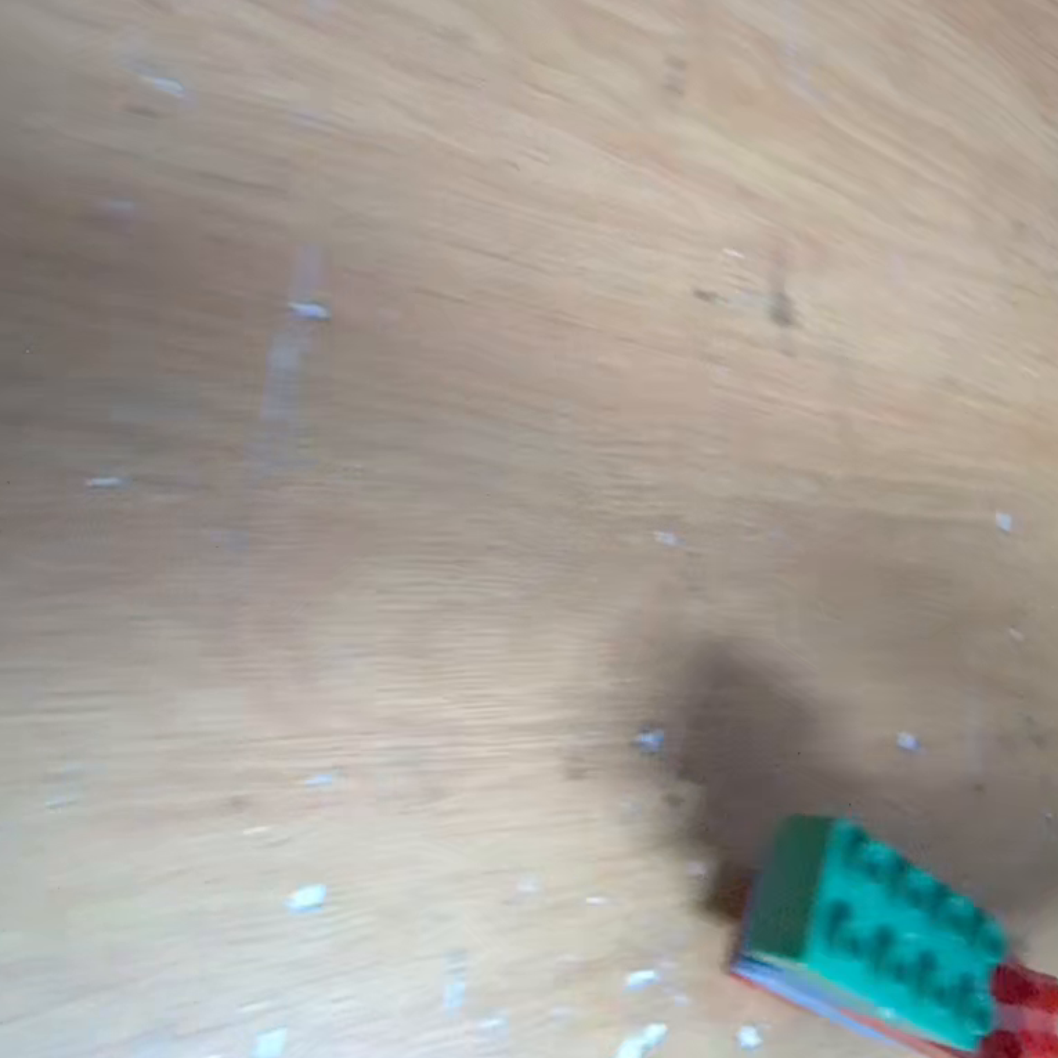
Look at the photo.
The span of the green brick along its longest direction is 64 mm.
The green brick measures 36 mm across.
In this image, the depth of the green brick is roughly 209 mm.
